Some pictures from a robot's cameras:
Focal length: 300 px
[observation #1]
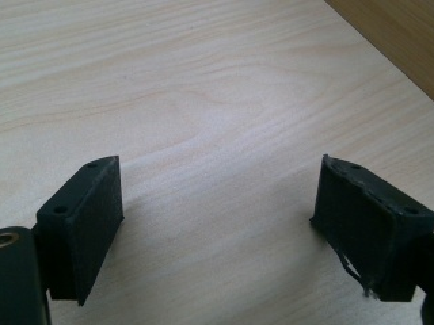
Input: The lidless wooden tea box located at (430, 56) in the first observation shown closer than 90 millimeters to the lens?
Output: no
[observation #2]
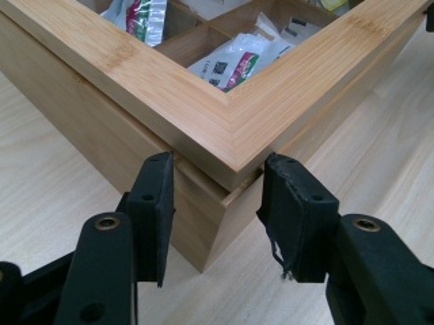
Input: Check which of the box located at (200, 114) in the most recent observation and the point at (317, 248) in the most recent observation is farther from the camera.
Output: the box located at (200, 114) in the most recent observation
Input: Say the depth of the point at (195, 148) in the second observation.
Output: roughly 93 millimeters
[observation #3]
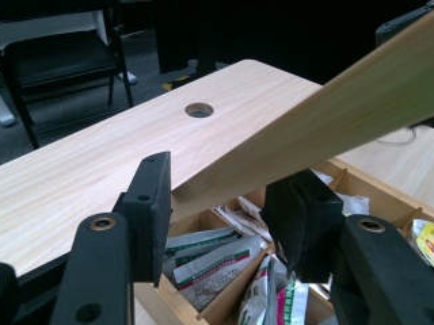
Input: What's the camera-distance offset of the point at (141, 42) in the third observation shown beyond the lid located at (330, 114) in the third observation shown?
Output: roughly 2276 millimeters
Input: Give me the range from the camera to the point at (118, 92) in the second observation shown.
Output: roughly 105 millimeters
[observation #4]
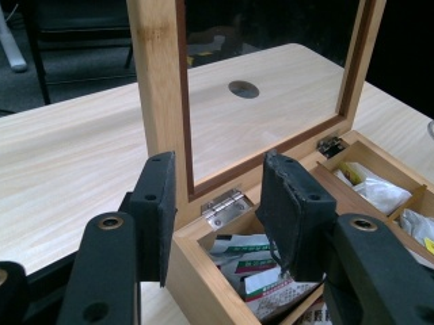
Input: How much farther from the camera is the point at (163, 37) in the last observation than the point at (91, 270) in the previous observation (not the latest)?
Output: 76 millimeters
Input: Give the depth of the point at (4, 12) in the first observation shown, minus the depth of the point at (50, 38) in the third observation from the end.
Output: 34 millimeters
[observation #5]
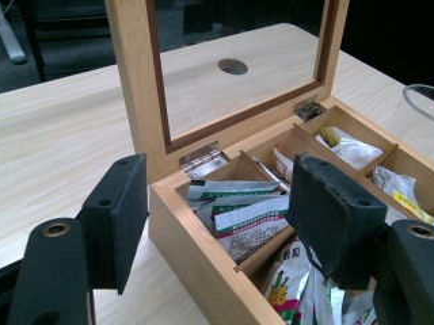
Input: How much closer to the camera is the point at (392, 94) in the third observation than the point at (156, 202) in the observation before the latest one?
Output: 30 millimeters
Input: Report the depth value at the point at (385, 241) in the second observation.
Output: roughly 64 millimeters
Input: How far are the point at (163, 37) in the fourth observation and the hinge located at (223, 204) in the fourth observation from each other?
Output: roughly 122 millimeters
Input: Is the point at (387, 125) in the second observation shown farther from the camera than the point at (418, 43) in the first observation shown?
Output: yes
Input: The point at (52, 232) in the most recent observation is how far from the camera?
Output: roughly 64 millimeters
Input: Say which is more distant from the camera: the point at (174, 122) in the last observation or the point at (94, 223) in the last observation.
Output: the point at (174, 122) in the last observation
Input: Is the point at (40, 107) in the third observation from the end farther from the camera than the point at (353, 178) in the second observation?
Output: yes
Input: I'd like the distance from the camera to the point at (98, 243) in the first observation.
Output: roughly 74 millimeters
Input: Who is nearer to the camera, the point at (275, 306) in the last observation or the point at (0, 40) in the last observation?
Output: the point at (275, 306) in the last observation
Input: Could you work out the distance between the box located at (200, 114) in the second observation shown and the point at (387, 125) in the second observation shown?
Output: roughly 208 millimeters
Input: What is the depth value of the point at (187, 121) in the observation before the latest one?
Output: roughly 160 millimeters
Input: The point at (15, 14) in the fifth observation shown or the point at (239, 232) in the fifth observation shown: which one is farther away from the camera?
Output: the point at (15, 14) in the fifth observation shown
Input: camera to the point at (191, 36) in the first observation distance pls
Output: roughly 152 millimeters
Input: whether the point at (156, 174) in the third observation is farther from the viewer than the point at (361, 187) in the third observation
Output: no
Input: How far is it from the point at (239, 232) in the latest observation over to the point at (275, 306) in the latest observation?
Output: roughly 48 millimeters
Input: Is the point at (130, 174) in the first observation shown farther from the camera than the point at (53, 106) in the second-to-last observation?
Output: no
